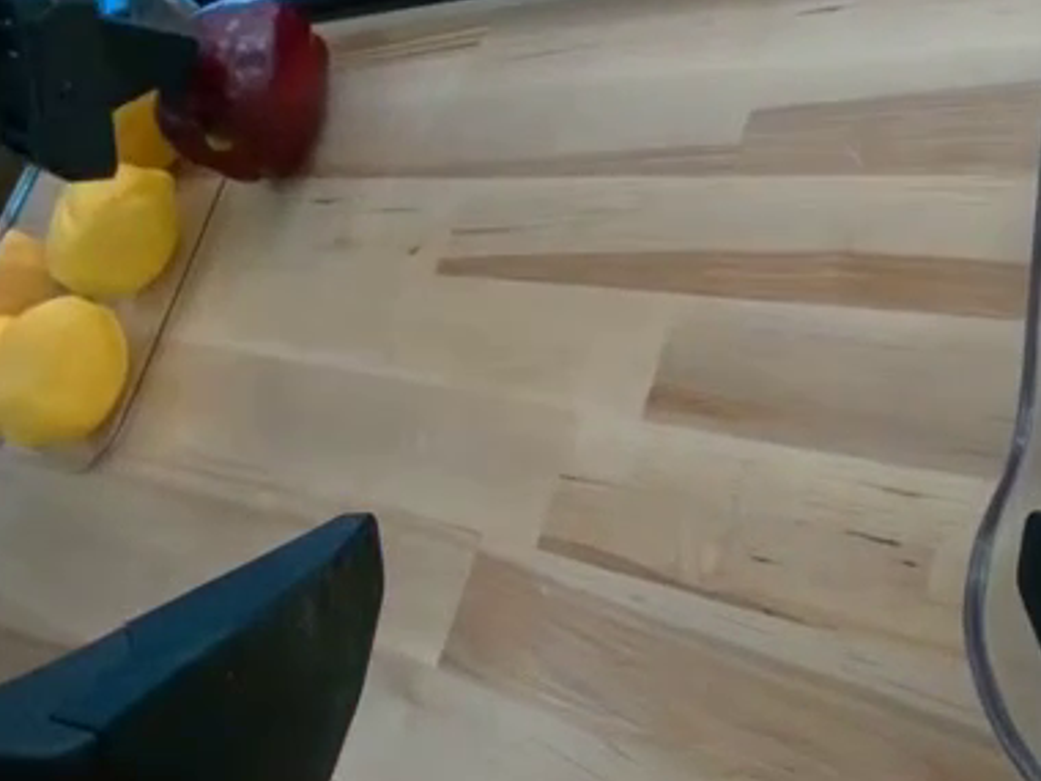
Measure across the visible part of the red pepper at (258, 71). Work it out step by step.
Physical size ≈ 7.9 cm
Edges: (217, 168), (286, 7)
Size in the image = √((286 − 217)² + (168 − 7)²) = 175 px
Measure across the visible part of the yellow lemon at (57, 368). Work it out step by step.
Physical size ≈ 6.3 cm
Edges: (36, 305), (80, 438)
Size in the image = √((80 − 36)² + (438 − 305)²) = 140 px
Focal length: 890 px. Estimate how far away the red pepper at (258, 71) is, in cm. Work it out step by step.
Depth = focal length × physical size / size in the image = 890 × 7.9 / 175 = 40.2 cm
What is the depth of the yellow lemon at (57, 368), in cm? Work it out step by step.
Depth = focal length × physical size / size in the image = 890 × 6.3 / 140 = 40.0 cm
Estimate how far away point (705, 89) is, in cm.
31.7
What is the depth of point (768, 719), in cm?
22.5
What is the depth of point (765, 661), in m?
0.231
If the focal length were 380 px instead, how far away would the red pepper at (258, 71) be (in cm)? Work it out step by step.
Depth = focal length × physical size / size in the image = 380 × 7.9 / 175 = 17.2 cm
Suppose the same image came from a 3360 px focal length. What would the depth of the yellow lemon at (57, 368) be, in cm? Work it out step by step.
Depth = focal length × physical size / size in the image = 3360 × 6.3 / 140 = 151.2 cm
